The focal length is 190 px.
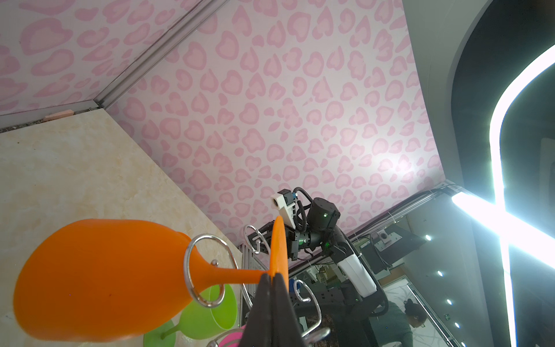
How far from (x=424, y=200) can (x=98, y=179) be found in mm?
1193

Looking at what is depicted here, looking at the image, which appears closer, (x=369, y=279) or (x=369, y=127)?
(x=369, y=279)

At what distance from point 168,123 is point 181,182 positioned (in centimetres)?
22.0

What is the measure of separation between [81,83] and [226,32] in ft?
1.292

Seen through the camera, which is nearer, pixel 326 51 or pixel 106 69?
pixel 106 69

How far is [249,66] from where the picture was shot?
62.8cm

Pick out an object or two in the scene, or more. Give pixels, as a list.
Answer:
- wine glass (99, 279)
- rack (187, 264)

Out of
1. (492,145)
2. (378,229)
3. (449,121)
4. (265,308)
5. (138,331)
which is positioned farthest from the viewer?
(449,121)

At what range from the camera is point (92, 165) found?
458 millimetres

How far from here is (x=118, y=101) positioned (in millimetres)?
629

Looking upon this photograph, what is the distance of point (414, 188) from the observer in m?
0.892

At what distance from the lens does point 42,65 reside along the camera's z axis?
1.115ft

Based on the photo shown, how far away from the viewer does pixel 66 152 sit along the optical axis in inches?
16.65

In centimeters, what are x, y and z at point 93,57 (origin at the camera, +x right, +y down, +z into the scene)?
(-38.0, -23.4, 41.9)

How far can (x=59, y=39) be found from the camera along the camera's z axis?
31.9cm

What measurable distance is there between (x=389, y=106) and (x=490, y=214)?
50.0 centimetres

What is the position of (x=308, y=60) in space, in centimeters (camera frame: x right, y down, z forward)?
(12.7, -34.8, 64.1)

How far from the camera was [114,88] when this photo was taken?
587mm
